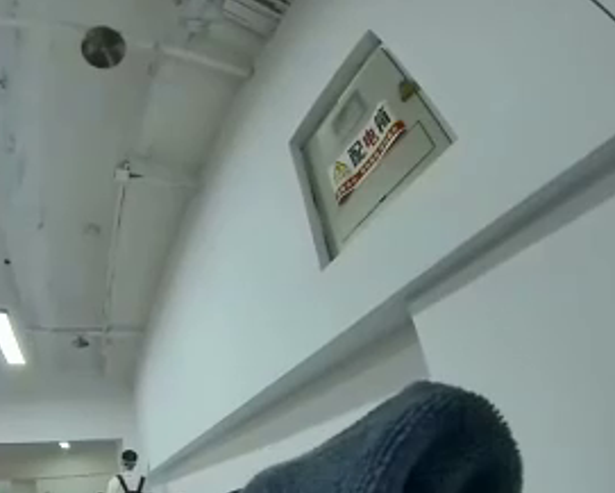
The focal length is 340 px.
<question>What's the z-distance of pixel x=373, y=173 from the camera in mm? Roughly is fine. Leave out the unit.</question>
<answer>939</answer>
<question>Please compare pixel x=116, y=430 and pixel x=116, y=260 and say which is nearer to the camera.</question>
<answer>pixel x=116, y=260</answer>
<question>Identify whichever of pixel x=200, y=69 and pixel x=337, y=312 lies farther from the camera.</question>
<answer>pixel x=200, y=69</answer>
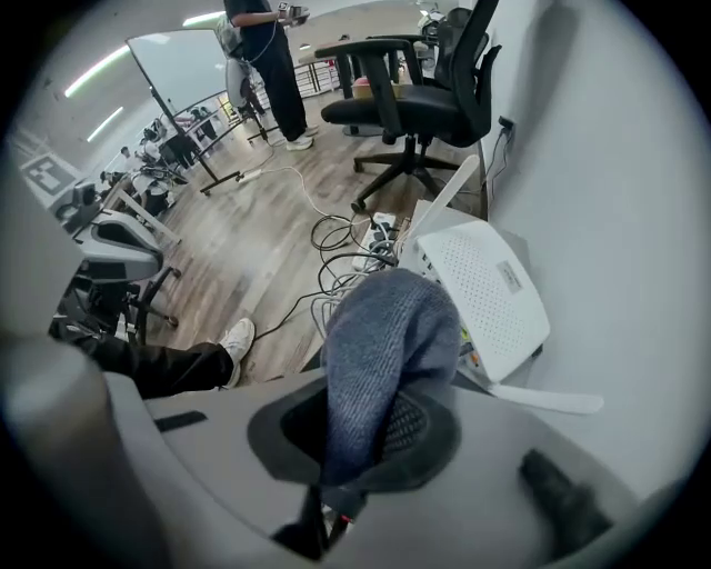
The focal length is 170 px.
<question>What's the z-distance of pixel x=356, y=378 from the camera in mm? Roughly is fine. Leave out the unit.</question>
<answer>65</answer>
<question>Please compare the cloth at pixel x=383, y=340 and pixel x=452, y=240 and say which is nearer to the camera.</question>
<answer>cloth at pixel x=383, y=340</answer>
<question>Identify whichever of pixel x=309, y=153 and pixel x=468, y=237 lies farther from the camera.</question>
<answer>pixel x=309, y=153</answer>
